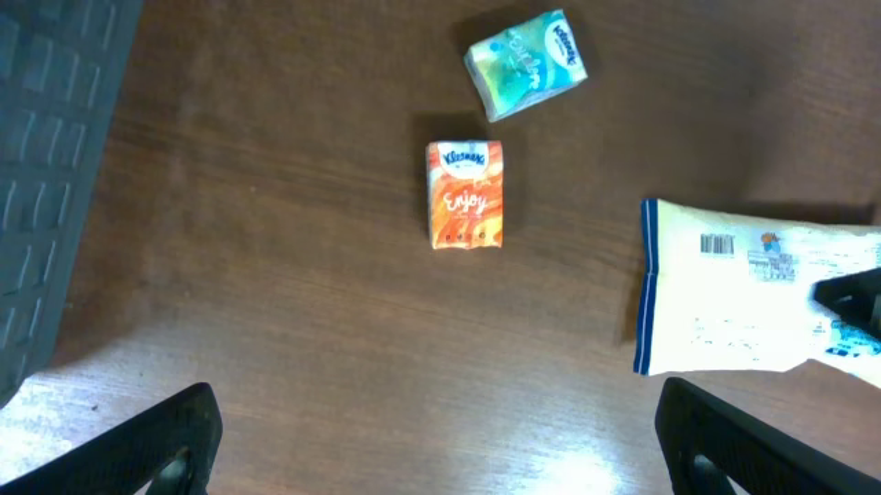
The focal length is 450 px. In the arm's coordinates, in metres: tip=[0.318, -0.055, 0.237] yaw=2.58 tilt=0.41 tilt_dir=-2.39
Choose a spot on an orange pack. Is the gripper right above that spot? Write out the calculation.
Orange pack: pixel (465, 167)
Spot straight below the gripper: (404, 273)
Gap right in the picture ≈ 0.040 m
Gap up in the picture ≈ 0.077 m
Picture right, in the arm's axes = (cos(yaw), sin(yaw)) = (cos(2.58), sin(2.58)) = (-0.846, 0.533)
Picture up, in the arm's axes = (-sin(yaw), cos(yaw)) = (-0.533, -0.846)
Move = gap right * picture right + gap up * picture up = 0.040 * (-0.846, 0.533) + 0.077 * (-0.533, -0.846) = (-0.075, -0.044) m
Target = tip + move = (0.318, -0.055) + (-0.075, -0.044) = (0.243, -0.099) m
Length of the move = sqrt((-0.075)^2 + (-0.044)^2) = 0.087 m
Lined up (within 0.02 m)? 0.087 >= 0.02, so no
